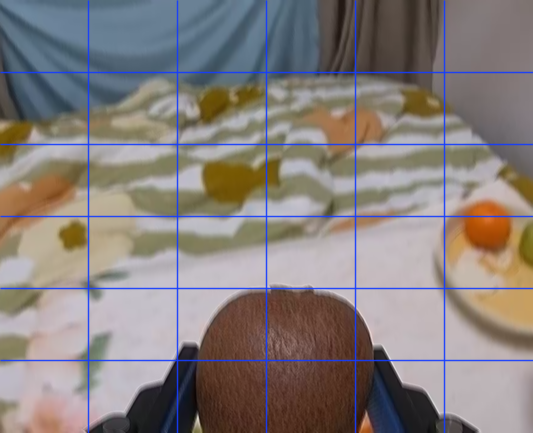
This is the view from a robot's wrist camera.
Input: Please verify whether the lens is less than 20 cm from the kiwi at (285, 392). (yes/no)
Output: yes
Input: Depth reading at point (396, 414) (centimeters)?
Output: 7.5 cm
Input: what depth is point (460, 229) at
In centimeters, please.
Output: 40.8 cm
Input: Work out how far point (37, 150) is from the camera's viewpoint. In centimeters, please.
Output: 82.5 cm
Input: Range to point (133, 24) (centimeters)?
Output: 127.7 cm
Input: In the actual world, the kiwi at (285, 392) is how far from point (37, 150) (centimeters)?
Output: 97.5 cm
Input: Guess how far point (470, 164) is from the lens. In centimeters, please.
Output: 84.2 cm
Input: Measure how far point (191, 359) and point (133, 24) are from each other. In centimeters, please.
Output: 151.6 cm
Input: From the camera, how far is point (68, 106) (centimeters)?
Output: 140.0 cm
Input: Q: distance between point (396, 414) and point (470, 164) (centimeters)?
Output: 92.5 cm
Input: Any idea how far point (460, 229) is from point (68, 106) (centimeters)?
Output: 155.2 cm
